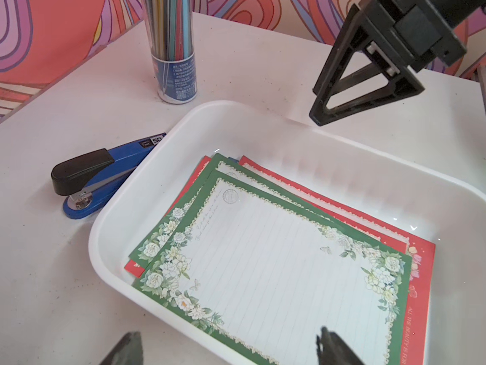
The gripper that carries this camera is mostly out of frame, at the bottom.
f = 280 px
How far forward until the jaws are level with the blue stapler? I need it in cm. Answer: 23
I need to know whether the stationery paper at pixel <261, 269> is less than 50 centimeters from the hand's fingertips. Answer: Yes.
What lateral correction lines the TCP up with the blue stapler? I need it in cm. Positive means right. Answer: -16
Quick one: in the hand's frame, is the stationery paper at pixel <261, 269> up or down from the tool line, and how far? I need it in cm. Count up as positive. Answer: -12
